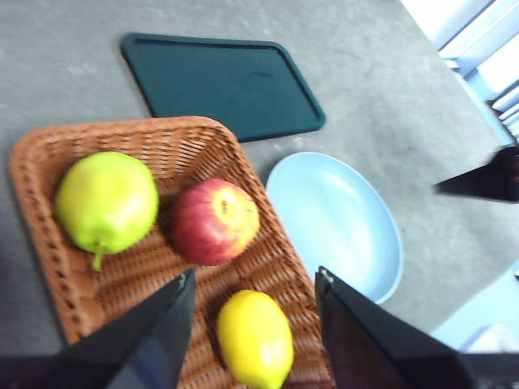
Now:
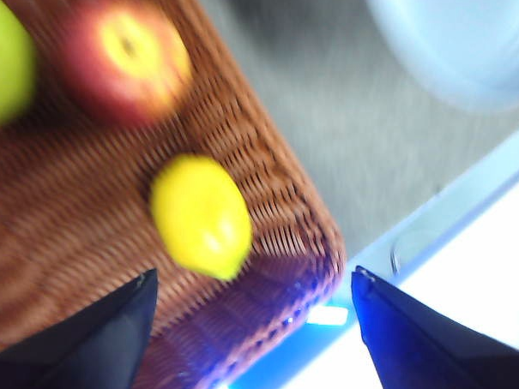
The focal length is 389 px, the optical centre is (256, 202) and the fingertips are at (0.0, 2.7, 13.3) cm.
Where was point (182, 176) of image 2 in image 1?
[248, 302]
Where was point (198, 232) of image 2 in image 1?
[258, 345]
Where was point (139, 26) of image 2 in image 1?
[235, 195]
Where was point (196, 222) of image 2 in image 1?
[259, 337]
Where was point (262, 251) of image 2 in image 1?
[291, 377]
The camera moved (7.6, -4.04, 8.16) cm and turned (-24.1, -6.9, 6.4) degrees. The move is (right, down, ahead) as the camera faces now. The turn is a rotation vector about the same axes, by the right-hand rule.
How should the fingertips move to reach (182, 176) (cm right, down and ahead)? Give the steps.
In image 1: (248, 302)
Lens distortion: small
Without the rotation = (248, 302) rotated by (24.1, 6.9, -6.4) degrees = (297, 133)
Parallax in x = 297 - 182 = 115 px
Pixels from centre = 297 - 256 = 41 px
Depth = (focal length * move right - pixels from centre * move ahead) / parallax = (389 * 7.6 - 41 * 8.16) / 115 = (2956.4 - 334.56) / 115 = 2621.84 / 115 = 22.8 cm
Right of the camera = (x - centre x) * depth / focal length = (182 - 256) * 22.8 / 389 = -4.3 cm
Down from the camera = (y - centre y) * depth / focal length = (176 - 202) * 22.8 / 389 = -1.5 cm
Offset = (right, down, depth) - fingertips = (-4.3, -1.5, 22.8) - (0.0, 2.7, 13.3) = (-4.3, -4.2, 9.5) cm
If I closed now, would that point be between the fingertips? no
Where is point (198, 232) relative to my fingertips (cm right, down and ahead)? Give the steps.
In image 1: (258, 345)
Lens distortion: small
Without the rotation = (258, 345) rotated by (24.1, 6.9, -6.4) degrees = (310, 172)
Parallax in x = 310 - 198 = 112 px
Pixels from centre = 310 - 256 = 54 px
Depth = (focal length * move right - pixels from centre * move ahead) / parallax = (389 * 7.6 - 54 * 8.16) / 112 = (2956.4 - 440.64) / 112 = 2515.76 / 112 = 22.5 cm
Right of the camera = (x - centre x) * depth / focal length = (198 - 256) * 22.5 / 389 = -3.4 cm
Down from the camera = (y - centre y) * depth / focal length = (232 - 202) * 22.5 / 389 = 1.7 cm
Offset = (right, down, depth) - fingertips = (-3.4, 1.7, 22.5) - (0.0, 2.7, 13.3) = (-3.4, -1.0, 9.2) cm
If I closed now, would that point be between the fingertips? no
